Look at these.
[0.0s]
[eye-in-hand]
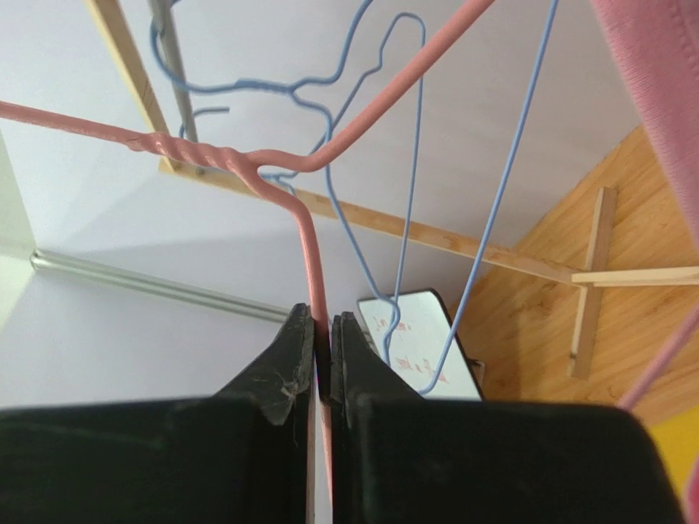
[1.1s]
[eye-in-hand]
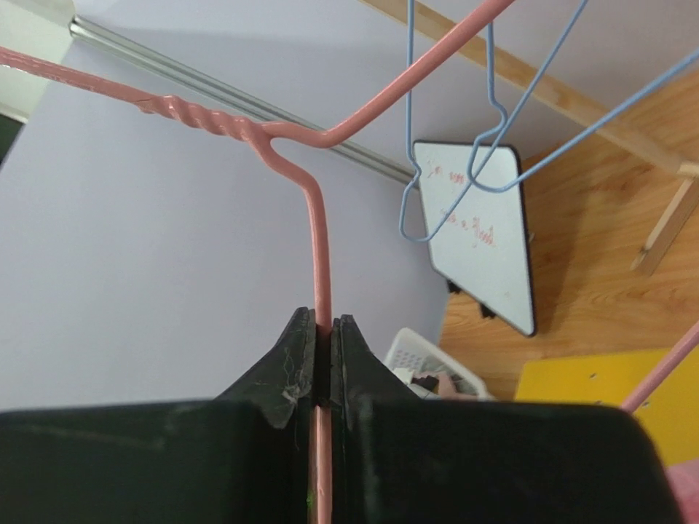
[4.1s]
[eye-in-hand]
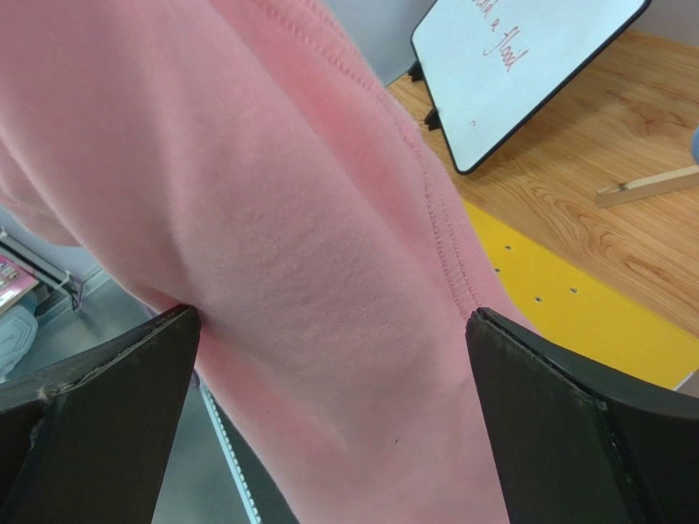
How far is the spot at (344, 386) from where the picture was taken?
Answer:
14.5 cm
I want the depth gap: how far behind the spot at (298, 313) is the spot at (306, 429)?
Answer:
2.3 cm
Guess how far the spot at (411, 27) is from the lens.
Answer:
95.2 cm
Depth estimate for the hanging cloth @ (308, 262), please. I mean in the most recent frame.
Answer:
12.5 cm
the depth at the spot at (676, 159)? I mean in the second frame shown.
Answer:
56.6 cm
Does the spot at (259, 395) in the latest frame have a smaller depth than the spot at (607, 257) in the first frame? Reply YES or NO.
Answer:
YES
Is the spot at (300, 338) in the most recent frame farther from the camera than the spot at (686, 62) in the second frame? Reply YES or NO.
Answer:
NO
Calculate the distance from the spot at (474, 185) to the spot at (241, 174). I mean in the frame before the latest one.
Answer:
50.3 cm
